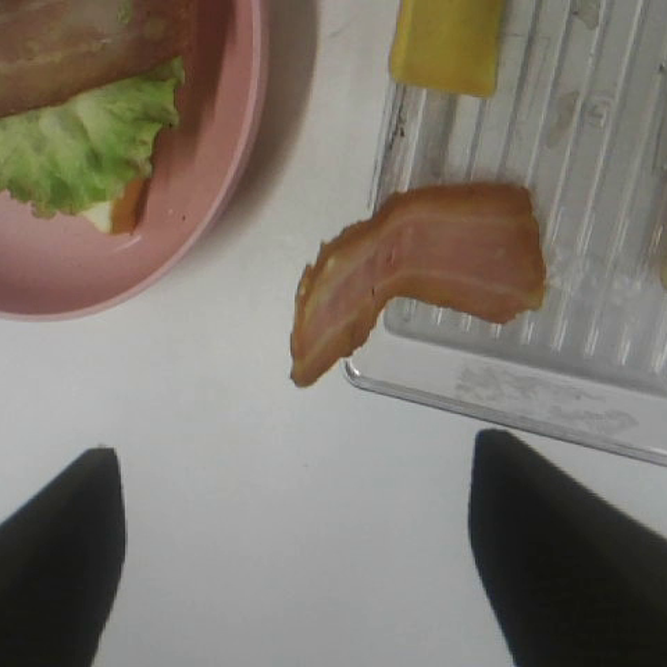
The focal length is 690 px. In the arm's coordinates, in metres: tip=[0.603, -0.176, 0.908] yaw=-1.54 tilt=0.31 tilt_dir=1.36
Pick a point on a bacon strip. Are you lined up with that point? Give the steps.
Bacon strip: at (452, 246)
Where the gripper would land: (381, 310)
Offset right in the image ≈ 0.019 m
Offset up in the image ≈ 0.015 m
Image right, in the arm's axes = (cos(yaw), sin(yaw)) = (cos(-1.54), sin(-1.54)) = (0.031, -1.000)
Image up, in the arm's axes = (-sin(yaw), cos(yaw)) = (1.000, 0.031)
Move = offset right × image right + offset up × image up = 0.019 × (0.031, -1.000) + 0.015 × (1.000, 0.031) = (0.016, -0.019) m
Target = tip + move = (0.603, -0.176) + (0.016, -0.019) = (0.619, -0.195) m
Length of the move = √(0.016² + (-0.019)²) = 0.025 m
Lined up (within 0.02 m)? 0.025 ≥ 0.02, so no
